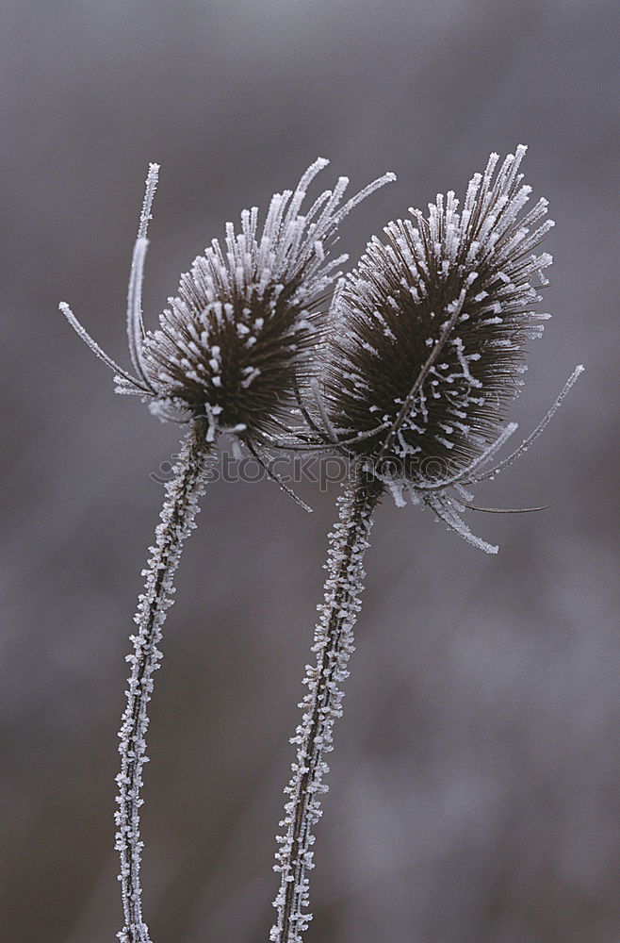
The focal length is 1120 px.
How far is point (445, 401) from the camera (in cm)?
23.9
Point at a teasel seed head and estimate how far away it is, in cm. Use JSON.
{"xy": [238, 313], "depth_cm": 22.6}
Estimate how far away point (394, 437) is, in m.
0.24
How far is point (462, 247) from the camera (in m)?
0.23
